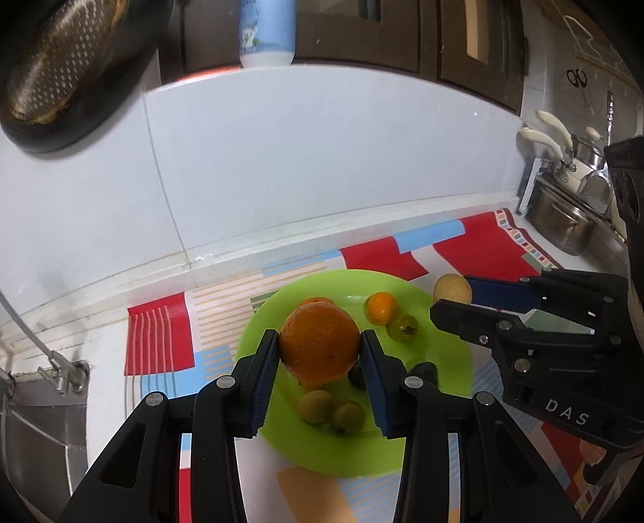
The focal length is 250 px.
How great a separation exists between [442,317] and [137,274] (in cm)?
31.4

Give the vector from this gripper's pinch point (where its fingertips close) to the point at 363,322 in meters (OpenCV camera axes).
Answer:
(0.046, 0.016, 0.118)

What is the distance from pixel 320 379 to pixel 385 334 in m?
0.154

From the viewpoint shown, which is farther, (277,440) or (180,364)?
(180,364)

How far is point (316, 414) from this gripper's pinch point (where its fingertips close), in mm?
77

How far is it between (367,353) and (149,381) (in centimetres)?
22.4

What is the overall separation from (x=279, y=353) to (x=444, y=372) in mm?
168

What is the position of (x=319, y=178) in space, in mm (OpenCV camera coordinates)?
(0, -109, 270)

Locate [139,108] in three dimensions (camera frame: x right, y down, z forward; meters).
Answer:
(-0.164, -0.150, 0.142)

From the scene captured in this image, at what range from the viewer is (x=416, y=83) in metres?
0.222

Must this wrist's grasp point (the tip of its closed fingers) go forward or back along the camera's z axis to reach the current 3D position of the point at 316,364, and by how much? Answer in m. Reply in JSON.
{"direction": "back", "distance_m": 0.035}

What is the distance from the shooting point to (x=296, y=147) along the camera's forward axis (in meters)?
0.236

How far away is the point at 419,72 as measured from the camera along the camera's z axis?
0.879 feet

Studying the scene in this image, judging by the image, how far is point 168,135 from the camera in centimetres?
17.4

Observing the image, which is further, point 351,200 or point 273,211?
point 351,200

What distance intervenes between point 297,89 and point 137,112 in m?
0.157

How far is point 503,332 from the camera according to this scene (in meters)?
0.081

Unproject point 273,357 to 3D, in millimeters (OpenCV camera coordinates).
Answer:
(-19, 36, 99)

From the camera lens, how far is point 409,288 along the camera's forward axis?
0.872 feet

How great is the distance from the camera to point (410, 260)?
33.1 cm

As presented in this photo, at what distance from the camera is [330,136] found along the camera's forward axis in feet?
0.790

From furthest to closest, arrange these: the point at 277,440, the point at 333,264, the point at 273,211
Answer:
the point at 333,264 → the point at 273,211 → the point at 277,440

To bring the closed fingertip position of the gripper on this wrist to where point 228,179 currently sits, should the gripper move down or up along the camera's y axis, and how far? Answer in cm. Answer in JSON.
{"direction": "up", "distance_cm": 13.1}

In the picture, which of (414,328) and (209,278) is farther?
(209,278)

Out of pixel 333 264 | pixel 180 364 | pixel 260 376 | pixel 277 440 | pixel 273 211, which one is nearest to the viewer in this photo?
pixel 260 376

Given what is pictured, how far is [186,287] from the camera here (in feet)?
0.877

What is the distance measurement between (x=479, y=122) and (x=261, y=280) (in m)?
0.422
